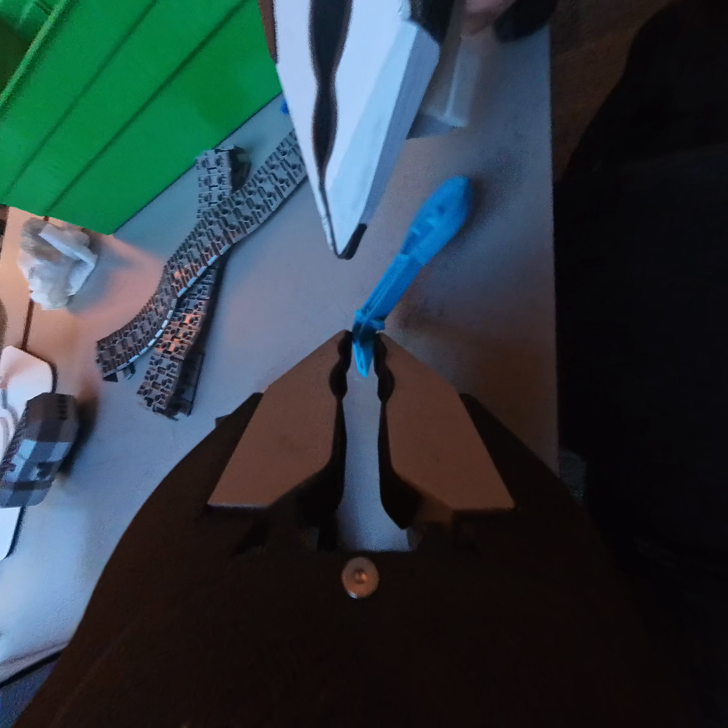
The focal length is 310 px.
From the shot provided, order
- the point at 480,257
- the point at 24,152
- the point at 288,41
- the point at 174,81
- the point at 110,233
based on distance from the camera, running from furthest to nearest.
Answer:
the point at 110,233, the point at 24,152, the point at 174,81, the point at 480,257, the point at 288,41

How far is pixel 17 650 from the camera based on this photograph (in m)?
0.306

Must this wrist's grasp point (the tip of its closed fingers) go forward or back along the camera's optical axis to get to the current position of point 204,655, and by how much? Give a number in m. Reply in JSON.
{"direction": "back", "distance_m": 0.110}

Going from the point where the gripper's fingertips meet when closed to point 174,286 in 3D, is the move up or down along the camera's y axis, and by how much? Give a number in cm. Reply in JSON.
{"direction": "up", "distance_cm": 4.4}

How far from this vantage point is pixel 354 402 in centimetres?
16.8

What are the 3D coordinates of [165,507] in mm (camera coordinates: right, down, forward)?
(-41, 30, 64)

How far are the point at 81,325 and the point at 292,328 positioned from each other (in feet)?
0.967

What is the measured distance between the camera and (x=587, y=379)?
0.689 feet

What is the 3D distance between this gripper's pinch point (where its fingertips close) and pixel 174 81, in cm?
21.7

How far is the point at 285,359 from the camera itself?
7.63 inches

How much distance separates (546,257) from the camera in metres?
0.133

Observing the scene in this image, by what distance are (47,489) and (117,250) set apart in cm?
23.9

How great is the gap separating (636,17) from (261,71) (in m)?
1.056

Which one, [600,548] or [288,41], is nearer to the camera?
[600,548]

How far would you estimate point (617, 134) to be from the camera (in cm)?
35.6

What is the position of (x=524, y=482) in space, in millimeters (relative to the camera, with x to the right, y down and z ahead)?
(36, 27, 69)

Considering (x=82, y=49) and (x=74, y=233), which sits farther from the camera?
(x=74, y=233)

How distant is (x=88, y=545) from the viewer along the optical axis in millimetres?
270

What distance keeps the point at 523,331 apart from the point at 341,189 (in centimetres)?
9.4

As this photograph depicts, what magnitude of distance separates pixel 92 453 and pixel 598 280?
0.439 meters

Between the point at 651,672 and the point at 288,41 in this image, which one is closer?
the point at 651,672

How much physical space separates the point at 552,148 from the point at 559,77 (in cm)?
98.5

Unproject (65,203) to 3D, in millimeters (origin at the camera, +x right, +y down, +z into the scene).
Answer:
(-265, -143, 271)

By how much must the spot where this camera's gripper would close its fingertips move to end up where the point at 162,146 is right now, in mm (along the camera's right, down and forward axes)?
(-159, -158, 90)

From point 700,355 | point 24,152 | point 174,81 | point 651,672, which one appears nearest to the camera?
point 651,672

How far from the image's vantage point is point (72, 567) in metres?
0.278

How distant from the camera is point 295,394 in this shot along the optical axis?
9.4 centimetres
